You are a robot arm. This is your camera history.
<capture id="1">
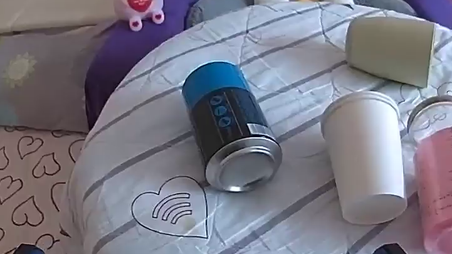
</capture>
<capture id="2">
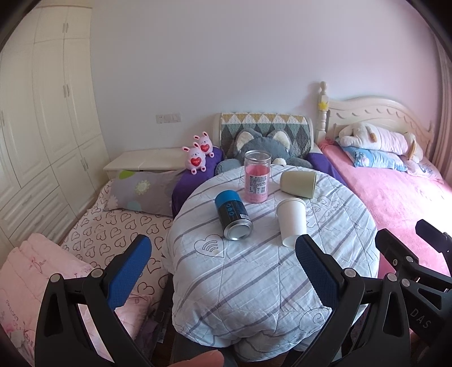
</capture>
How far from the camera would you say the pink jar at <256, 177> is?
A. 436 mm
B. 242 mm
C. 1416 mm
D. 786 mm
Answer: A.
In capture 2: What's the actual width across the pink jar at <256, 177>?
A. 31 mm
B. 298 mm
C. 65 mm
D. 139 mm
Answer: C.
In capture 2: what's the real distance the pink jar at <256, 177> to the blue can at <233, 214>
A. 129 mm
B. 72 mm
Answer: A.
